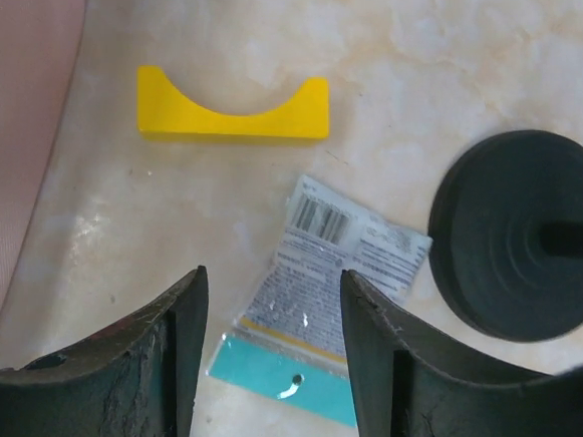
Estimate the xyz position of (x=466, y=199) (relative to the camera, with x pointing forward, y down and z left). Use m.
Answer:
(0.211, -0.009, -0.085)

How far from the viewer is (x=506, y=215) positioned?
0.214 meters

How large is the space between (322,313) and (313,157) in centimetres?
7.1

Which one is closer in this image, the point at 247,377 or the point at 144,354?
the point at 144,354

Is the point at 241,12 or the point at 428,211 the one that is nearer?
the point at 241,12

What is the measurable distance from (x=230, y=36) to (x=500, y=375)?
0.575 feet

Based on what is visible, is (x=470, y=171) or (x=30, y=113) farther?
(x=470, y=171)

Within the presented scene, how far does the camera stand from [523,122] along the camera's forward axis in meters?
0.232

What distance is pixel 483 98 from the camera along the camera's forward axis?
0.226 m

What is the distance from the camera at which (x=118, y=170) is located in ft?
0.600

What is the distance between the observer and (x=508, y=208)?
214 mm

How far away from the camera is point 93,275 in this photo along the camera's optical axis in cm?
18.1

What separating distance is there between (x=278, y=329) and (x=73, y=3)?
6.10 inches

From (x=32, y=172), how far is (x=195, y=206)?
0.064 m

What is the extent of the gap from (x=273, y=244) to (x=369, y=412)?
0.351 ft

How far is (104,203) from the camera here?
0.596 feet

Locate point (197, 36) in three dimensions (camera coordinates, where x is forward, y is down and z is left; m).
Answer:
(0.190, -0.080, 0.042)

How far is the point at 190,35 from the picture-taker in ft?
0.620

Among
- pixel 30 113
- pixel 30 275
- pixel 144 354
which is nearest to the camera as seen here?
pixel 144 354

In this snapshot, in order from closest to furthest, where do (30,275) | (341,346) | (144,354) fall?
(144,354) < (30,275) < (341,346)

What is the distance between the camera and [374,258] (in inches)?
7.80

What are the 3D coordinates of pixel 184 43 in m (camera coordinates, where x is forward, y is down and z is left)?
(0.188, -0.076, 0.047)

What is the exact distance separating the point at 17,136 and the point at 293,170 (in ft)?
0.360
